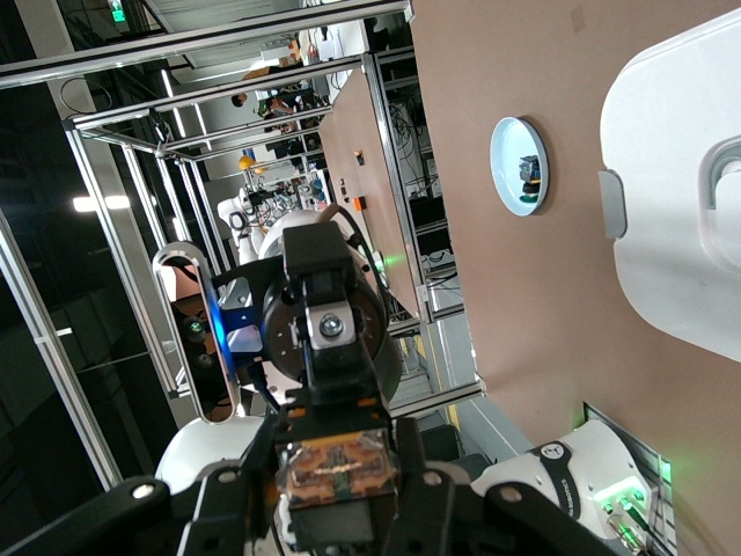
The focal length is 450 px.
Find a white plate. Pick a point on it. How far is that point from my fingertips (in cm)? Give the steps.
Where the fingertips would meet: at (343, 443), depth: about 16.4 cm
White plate: at (515, 139), depth: about 83.1 cm
Ahead = object depth - fingertip depth = 83.1 - 16.4 = 66.7 cm
Right of the fingertips: about 27.6 cm
Down from the fingertips: about -32.1 cm
Total distance = sqrt(ahead^2 + right^2 + down^2) = sqrt(66.7^2 + 27.6^2 + (-32.1)^2) = 79.0 cm
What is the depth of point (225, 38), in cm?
110.6
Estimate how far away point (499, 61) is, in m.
0.831
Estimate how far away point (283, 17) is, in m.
1.127
